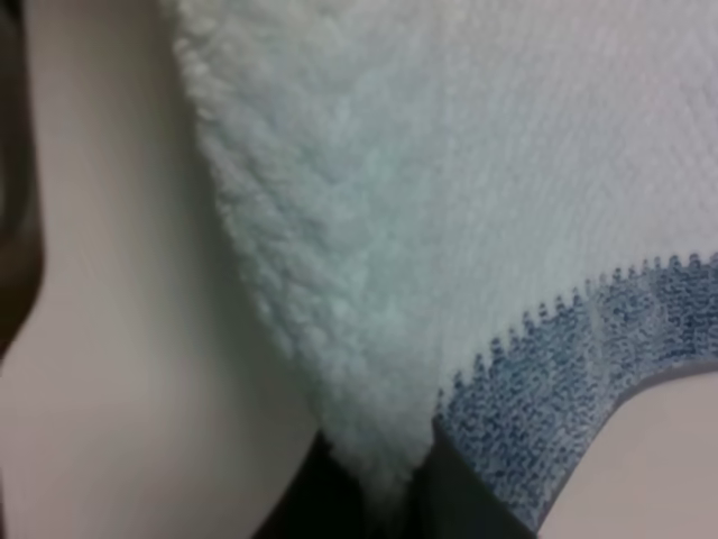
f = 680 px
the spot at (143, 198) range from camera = 0.228 metres
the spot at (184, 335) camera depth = 0.239 metres
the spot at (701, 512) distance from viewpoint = 0.276 metres
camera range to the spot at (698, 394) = 0.258 metres
